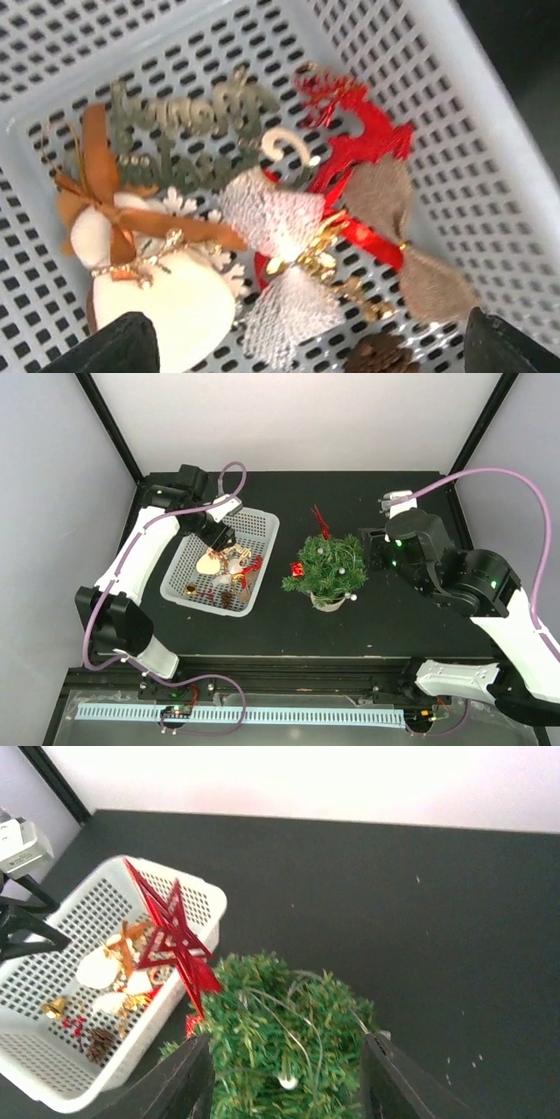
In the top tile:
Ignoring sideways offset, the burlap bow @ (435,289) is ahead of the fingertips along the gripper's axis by 15.8 cm.
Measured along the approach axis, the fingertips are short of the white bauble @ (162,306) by 13.4 cm.
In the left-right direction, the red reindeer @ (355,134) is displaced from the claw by 2.2 cm to the right.
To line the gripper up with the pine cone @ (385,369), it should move 3.7 cm to the right and 14.0 cm down.
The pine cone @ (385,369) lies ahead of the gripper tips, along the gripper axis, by 12.1 cm.
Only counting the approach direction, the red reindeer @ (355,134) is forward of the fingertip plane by 20.2 cm.
